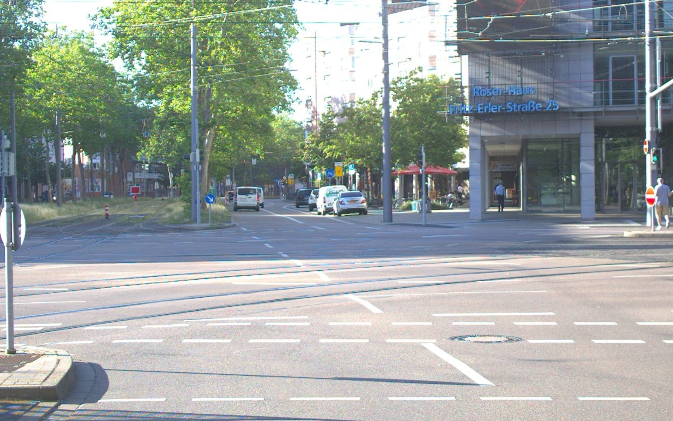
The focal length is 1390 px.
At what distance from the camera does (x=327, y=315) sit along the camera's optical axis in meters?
17.1

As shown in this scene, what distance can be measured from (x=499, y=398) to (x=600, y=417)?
1093 mm

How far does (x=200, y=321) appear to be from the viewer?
16.8 meters

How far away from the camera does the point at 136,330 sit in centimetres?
1572

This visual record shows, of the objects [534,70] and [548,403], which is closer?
[548,403]

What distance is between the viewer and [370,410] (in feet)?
32.2

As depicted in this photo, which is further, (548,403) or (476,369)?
(476,369)

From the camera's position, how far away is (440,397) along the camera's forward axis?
10.4 meters

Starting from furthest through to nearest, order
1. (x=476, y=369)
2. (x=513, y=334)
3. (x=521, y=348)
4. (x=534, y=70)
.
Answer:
(x=534, y=70), (x=513, y=334), (x=521, y=348), (x=476, y=369)

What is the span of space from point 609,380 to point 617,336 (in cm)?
356

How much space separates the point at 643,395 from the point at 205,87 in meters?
70.2

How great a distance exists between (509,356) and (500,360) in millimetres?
382

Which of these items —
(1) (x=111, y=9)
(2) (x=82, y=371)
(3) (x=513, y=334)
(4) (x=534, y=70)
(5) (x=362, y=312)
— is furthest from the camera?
(1) (x=111, y=9)

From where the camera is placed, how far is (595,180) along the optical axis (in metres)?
62.7

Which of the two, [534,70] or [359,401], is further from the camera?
[534,70]

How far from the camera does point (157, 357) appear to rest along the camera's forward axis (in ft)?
42.7

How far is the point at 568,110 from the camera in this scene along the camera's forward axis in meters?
62.3

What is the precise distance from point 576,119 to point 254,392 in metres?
53.9

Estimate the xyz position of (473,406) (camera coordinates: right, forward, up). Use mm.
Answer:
(986, 10083, -1407)

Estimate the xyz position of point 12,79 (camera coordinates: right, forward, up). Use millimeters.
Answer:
(-16505, 70806, 6623)

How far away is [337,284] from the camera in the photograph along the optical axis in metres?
23.2

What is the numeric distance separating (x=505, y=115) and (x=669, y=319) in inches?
1899

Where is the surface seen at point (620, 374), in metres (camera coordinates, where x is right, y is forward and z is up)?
(2.40, 11.83, -1.38)
